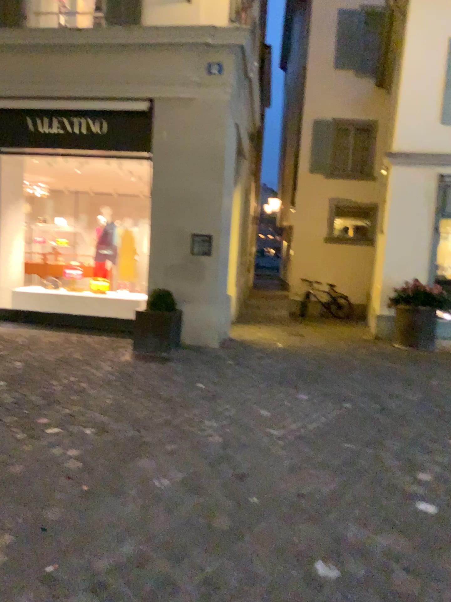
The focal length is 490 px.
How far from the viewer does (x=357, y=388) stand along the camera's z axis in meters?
4.78

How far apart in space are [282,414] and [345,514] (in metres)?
1.44

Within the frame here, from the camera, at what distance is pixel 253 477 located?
274cm

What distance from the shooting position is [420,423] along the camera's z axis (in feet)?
12.7

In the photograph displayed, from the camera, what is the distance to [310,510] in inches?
96.0

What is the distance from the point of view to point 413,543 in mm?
2213

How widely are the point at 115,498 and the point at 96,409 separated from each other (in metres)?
1.31

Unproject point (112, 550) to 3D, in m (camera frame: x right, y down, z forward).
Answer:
(-0.47, 1.06, 2.05)

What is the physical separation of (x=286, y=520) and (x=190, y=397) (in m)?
1.86

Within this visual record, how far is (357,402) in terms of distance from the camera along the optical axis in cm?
430

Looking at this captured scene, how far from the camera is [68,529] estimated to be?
2184 millimetres

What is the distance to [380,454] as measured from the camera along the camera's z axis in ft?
10.4

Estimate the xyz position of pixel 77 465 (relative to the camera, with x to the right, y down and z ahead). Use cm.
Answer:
(-83, 96, 278)

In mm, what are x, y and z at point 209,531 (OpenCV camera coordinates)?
(-70, 1064, 2217)

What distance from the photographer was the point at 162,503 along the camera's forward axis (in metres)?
2.43
